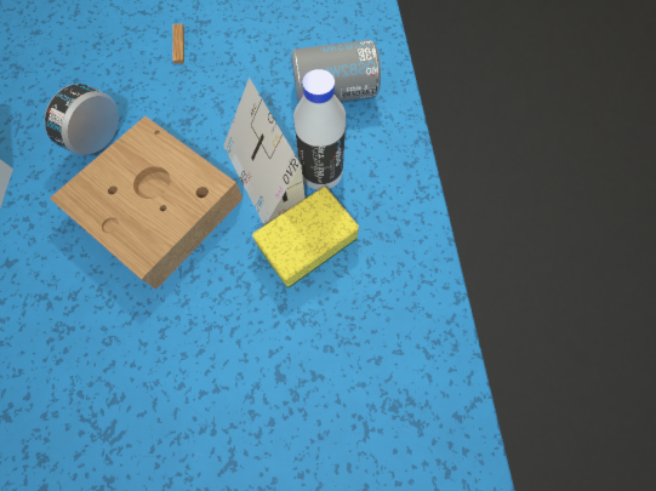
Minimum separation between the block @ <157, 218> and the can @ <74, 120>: 0.03 meters
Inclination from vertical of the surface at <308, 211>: 90°
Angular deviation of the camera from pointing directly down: 20°
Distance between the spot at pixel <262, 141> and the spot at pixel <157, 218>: 0.15 meters
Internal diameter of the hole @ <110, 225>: 0.02 meters
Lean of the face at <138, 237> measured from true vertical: 90°
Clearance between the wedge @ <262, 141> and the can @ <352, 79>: 0.06 meters
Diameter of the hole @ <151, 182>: 0.04 meters
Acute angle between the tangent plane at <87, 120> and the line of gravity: 0°
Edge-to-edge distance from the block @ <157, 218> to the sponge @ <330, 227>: 0.06 meters
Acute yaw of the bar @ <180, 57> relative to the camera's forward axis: 8°
